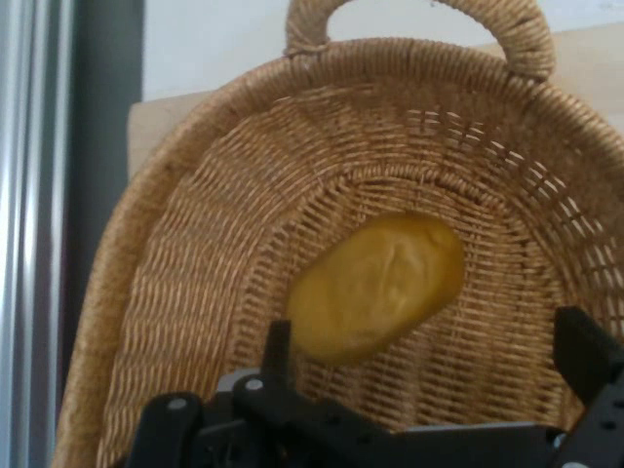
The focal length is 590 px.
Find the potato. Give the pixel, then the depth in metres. (375,287), 0.254 meters
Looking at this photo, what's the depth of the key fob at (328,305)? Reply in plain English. I don't see a key fob.
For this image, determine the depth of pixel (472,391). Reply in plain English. From the lens, pixel (472,391) is about 0.288 meters away.
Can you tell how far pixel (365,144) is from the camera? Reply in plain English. Pixel (365,144) has a depth from the camera of 0.309 meters.
